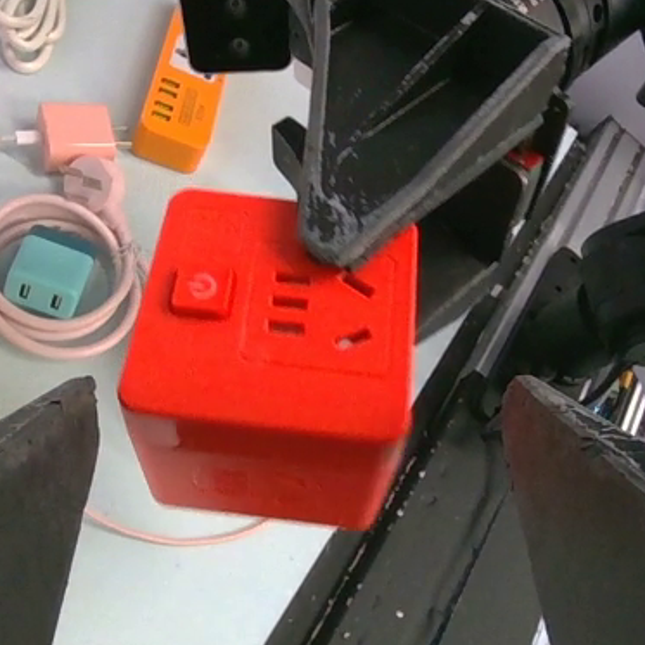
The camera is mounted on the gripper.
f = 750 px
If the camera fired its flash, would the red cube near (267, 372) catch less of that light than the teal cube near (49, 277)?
no
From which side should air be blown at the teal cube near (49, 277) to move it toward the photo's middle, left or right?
left
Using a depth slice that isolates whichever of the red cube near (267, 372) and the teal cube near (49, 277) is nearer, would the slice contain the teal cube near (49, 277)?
no
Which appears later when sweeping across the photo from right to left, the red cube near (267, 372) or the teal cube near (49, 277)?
the teal cube
